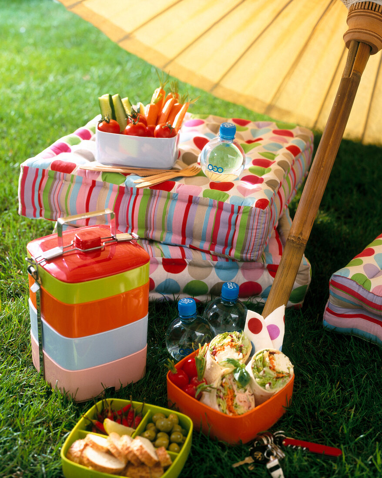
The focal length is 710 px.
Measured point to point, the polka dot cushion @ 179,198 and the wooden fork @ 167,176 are 56 mm apart.
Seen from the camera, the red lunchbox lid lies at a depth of 1041 mm.
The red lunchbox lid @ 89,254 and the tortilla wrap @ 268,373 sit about 311 mm from each other.
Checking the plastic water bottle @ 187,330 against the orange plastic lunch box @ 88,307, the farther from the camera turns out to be the plastic water bottle.
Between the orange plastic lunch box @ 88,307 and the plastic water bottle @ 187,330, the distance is 217 mm.
